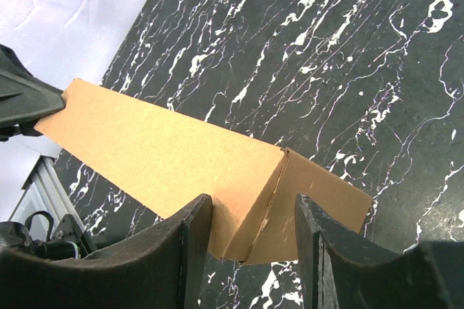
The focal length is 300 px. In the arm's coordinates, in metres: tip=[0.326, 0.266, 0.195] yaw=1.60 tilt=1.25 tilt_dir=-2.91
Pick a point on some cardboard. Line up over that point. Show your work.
Cardboard: pixel (167, 155)
Spot straight below the gripper: (252, 200)
Offset right in the picture: about -0.057 m
Offset up in the picture: about 0.033 m
Picture right, in the arm's axes = (cos(yaw), sin(yaw)) = (cos(1.60), sin(1.60)) = (-0.029, 1.000)
Picture up, in the arm's axes = (-sin(yaw), cos(yaw)) = (-1.000, -0.029)
Move = offset right * picture right + offset up * picture up = -0.057 * (-0.029, 1.000) + 0.033 * (-1.000, -0.029) = (-0.031, -0.058) m
New position = tip + move = (0.326, 0.266) + (-0.031, -0.058) = (0.295, 0.208) m
Length of the move = sqrt((-0.031)^2 + (-0.058)^2) = 0.066 m
Lined up to begin with (within 0.02 m)? 0.066 >= 0.02, so no
